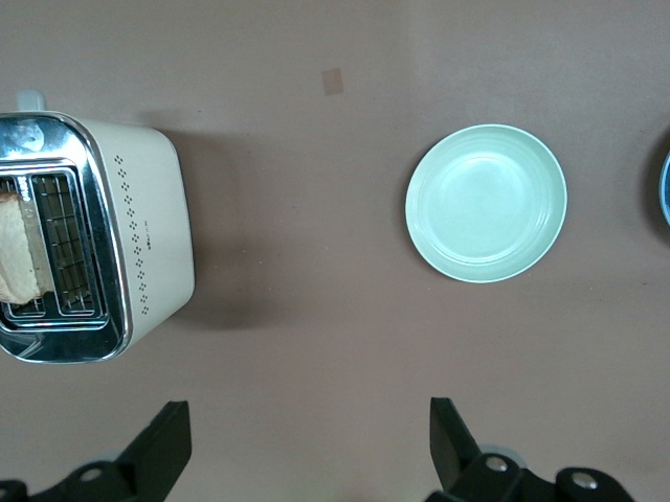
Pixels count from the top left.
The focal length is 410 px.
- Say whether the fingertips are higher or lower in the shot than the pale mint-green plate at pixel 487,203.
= lower
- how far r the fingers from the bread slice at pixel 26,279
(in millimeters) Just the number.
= 364
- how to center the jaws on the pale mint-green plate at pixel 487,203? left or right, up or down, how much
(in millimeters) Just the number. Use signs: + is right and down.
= (202, -98)
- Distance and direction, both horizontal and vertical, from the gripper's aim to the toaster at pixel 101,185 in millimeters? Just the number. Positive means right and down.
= (-211, -108)
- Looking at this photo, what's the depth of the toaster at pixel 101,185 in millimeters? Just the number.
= 374
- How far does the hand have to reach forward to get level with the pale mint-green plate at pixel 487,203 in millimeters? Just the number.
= 368
